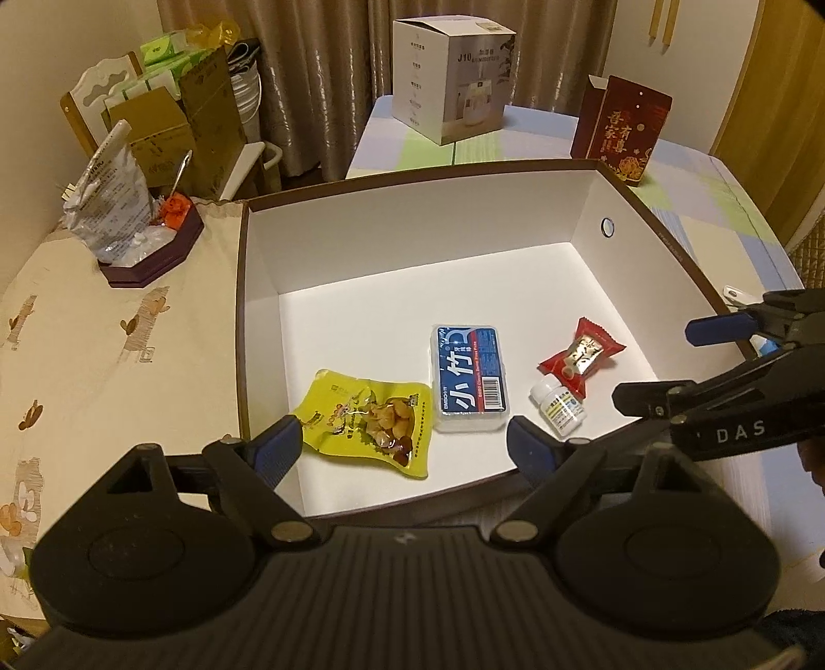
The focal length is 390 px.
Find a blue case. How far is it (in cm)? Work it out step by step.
Pixel: (469, 377)
Endpoints: (467, 326), (472, 431)
Size in pixels = √((472 - 467)² + (431 - 326)²) = 105 px
True size ≈ 8.4 cm
Distance from the camera = focal length × true size / size in pixels = 390 × 8.4 / 105 = 31.2 cm
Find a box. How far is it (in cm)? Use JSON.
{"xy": [413, 212], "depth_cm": 33.1}
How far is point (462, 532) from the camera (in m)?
0.059
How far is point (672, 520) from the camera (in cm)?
5.2
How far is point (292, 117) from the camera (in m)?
1.448
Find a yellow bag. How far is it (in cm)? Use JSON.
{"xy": [369, 425], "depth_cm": 27.4}
